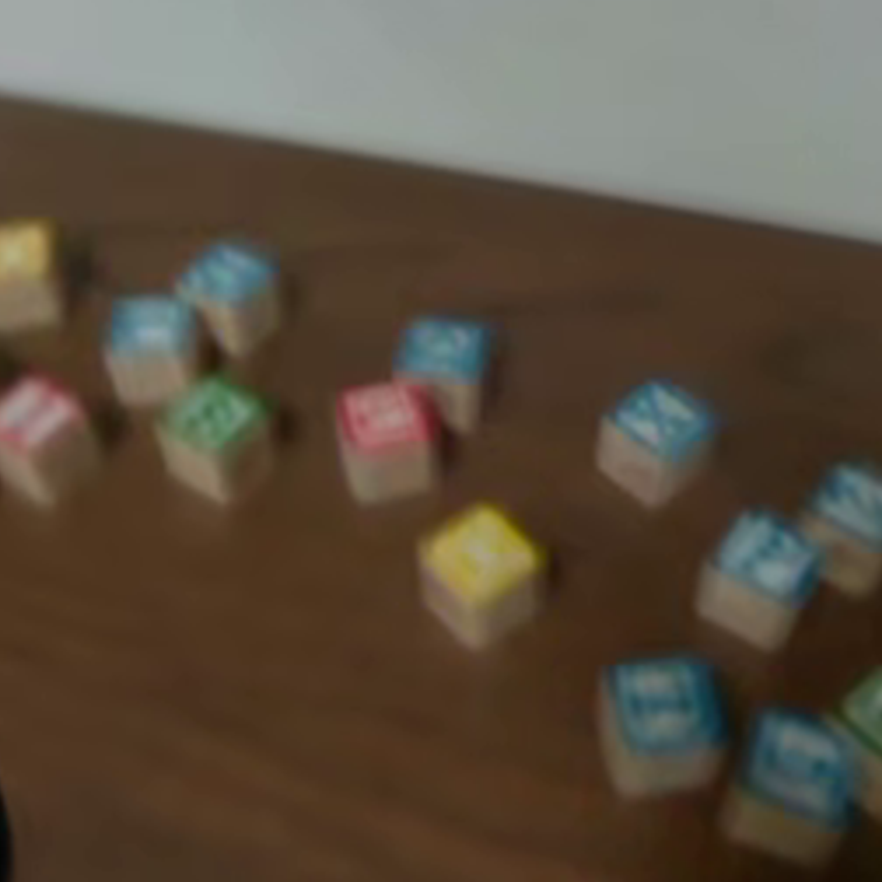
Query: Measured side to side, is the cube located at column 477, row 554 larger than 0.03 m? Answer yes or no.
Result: yes
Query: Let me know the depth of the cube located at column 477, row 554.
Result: 0.389 m
